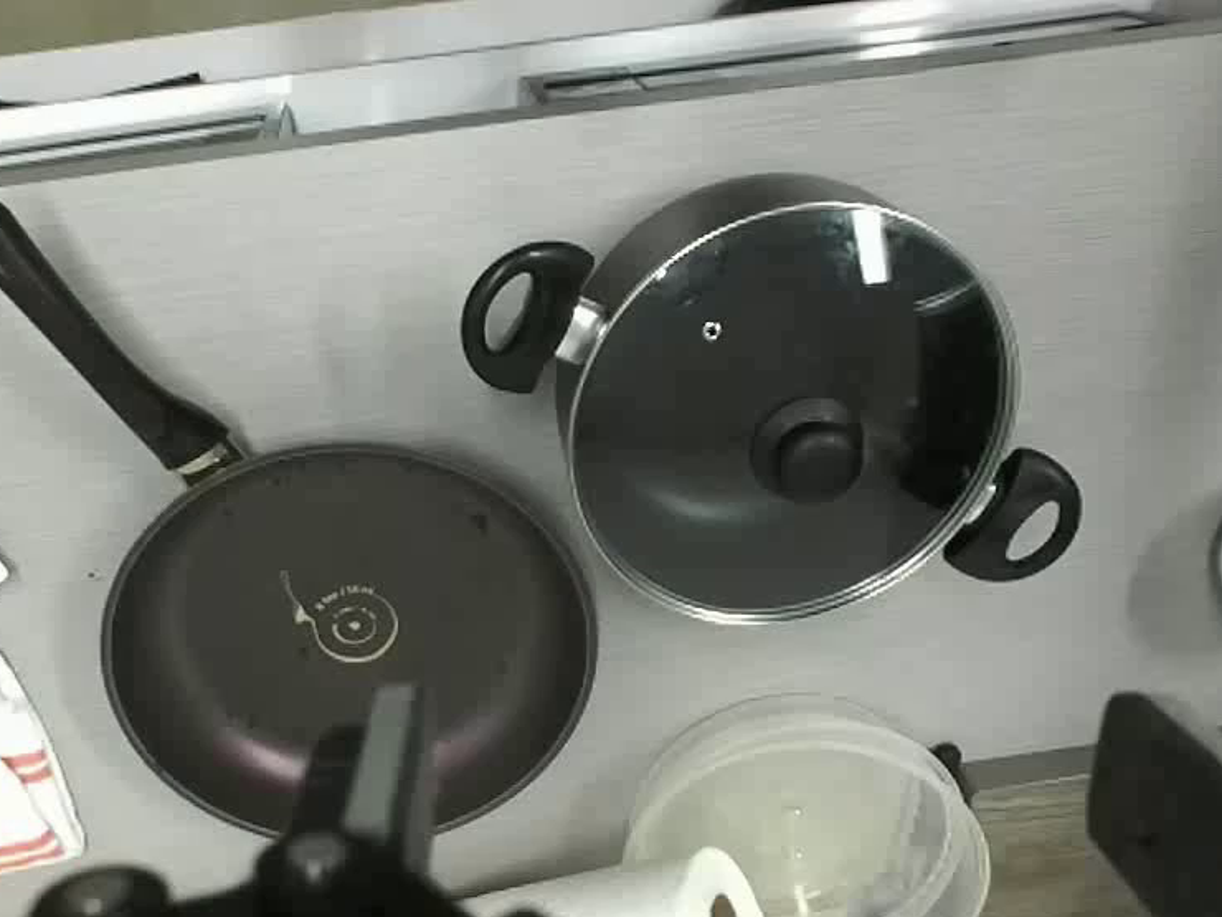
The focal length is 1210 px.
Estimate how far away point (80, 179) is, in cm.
64.4
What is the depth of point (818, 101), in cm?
66.6
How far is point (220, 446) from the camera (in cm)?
69.2
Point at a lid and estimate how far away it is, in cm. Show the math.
Location: (798, 369)
Edges: (574, 481), (1009, 343)
Apparent size = sqrt((1009 - 574)^2 + (481 - 343)^2) = 456 px
Actual size: about 24.0 cm
Depth = focal length * actual size / apparent size = 1210 * 24.0 / 456 = 63.7 cm
